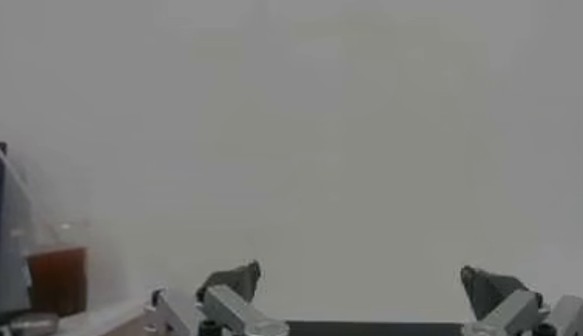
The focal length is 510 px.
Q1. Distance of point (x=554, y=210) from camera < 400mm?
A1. No

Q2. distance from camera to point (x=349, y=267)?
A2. 692mm

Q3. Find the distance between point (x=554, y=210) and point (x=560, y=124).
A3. 113mm

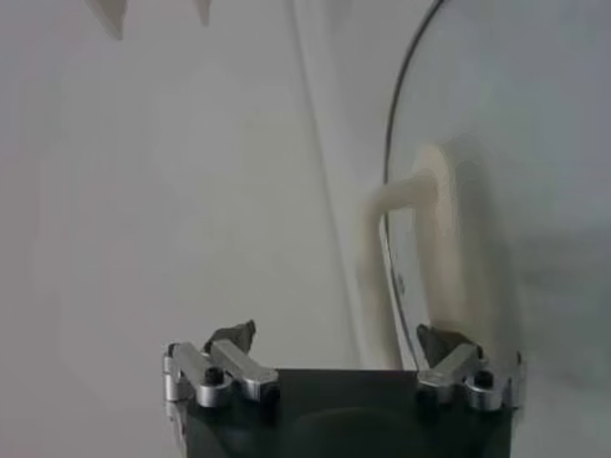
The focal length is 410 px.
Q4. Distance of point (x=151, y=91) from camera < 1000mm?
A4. Yes

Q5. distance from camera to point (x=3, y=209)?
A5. 535mm

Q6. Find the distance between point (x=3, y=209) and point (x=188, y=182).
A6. 232mm

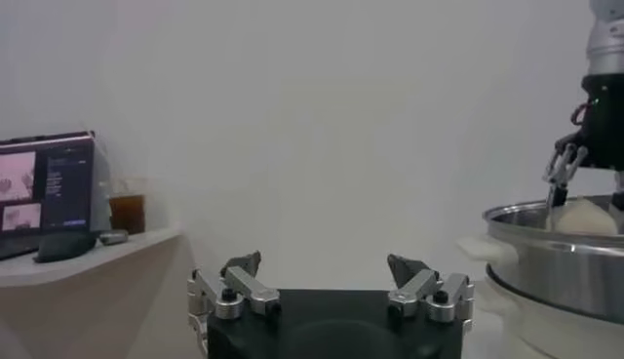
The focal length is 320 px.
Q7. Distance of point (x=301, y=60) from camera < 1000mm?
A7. Yes

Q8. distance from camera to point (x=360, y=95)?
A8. 713mm

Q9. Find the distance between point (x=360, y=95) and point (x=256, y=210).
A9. 354mm

